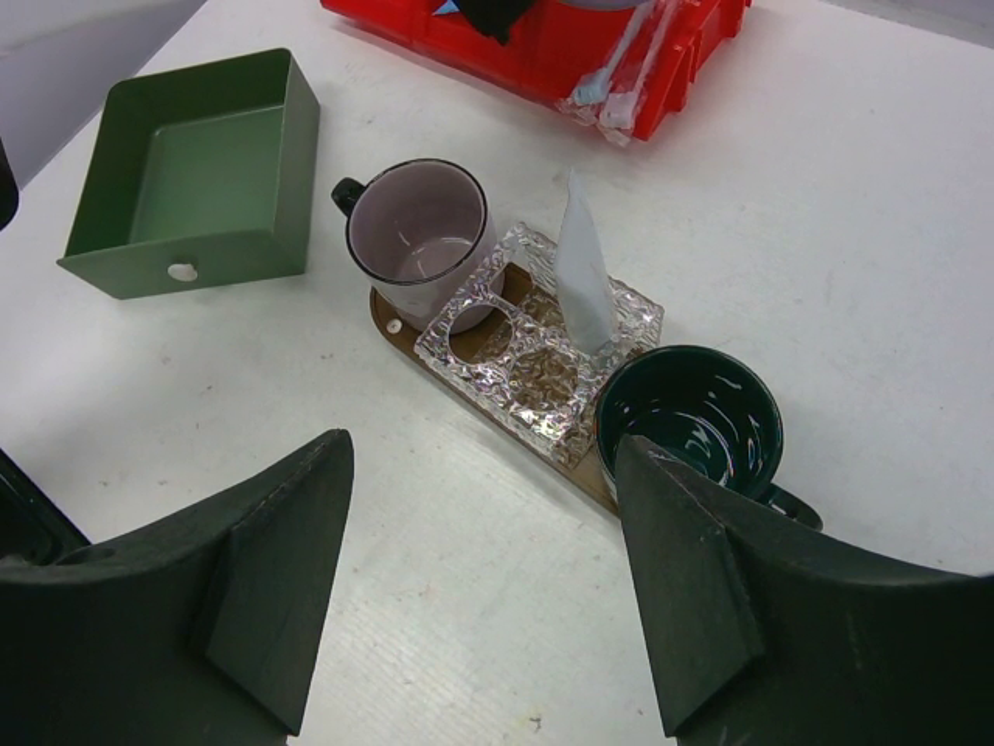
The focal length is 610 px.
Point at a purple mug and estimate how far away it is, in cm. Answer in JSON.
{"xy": [420, 229], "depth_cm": 43.4}
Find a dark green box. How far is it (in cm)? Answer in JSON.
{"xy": [198, 187], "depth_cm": 56.7}
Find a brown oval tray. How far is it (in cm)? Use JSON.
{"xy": [468, 342], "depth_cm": 34.3}
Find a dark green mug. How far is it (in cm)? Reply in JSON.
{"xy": [688, 397], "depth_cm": 34.4}
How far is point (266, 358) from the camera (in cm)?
48.8
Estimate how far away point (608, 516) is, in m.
0.395
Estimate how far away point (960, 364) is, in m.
0.388
